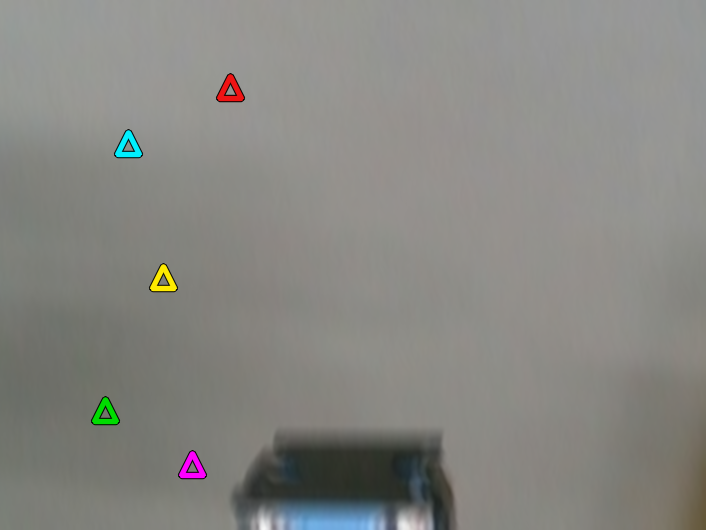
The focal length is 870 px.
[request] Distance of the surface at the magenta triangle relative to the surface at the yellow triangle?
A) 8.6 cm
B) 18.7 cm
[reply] A
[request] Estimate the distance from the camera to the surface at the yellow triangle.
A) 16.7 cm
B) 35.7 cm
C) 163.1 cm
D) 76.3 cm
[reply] B
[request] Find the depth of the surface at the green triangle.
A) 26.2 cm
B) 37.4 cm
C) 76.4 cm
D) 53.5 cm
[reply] B
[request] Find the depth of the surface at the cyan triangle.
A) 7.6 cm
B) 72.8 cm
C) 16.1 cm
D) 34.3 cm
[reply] D
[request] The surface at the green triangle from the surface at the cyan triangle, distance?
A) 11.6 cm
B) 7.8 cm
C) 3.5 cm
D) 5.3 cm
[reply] A
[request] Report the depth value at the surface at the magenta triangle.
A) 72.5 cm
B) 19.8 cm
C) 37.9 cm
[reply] C
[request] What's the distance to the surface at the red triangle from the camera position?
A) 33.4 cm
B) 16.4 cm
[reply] A
